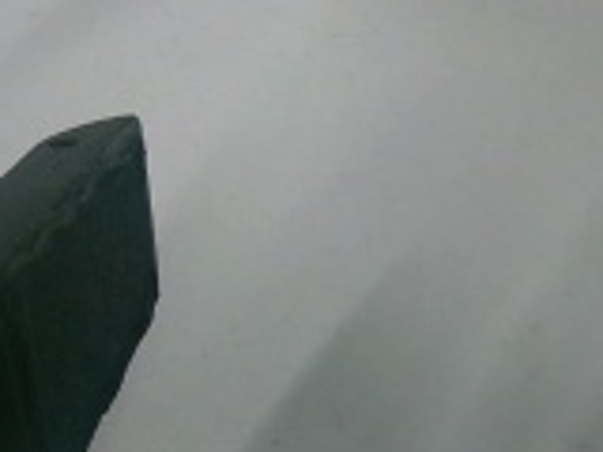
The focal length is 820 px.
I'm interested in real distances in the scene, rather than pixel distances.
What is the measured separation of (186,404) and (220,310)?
1.6cm

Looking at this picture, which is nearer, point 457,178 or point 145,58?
point 457,178

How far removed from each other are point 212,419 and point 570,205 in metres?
0.069

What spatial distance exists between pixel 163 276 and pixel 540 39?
0.278 ft

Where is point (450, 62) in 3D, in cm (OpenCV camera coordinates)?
(2.9, -3.2, 15.6)

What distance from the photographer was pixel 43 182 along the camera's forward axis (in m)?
0.090

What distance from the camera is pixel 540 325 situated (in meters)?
0.127

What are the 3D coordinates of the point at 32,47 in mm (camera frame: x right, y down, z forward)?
(-55, -37, 173)

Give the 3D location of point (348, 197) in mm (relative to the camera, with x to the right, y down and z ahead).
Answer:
(9, -5, 144)

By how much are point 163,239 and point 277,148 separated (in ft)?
0.086

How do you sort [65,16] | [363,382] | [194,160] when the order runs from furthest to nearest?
[65,16] → [194,160] → [363,382]

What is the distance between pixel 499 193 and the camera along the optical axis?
0.140 metres

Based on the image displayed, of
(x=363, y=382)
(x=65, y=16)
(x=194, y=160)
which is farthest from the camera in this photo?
(x=65, y=16)

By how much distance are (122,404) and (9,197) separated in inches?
2.09

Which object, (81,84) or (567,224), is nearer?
(567,224)

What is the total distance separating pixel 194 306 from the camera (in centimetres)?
13.7

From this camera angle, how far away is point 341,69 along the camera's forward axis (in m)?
0.159

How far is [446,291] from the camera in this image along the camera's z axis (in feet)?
0.434

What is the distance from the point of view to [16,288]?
7.4 cm

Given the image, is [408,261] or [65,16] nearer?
[408,261]

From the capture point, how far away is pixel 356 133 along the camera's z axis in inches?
5.93

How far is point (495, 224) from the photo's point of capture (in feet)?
0.451
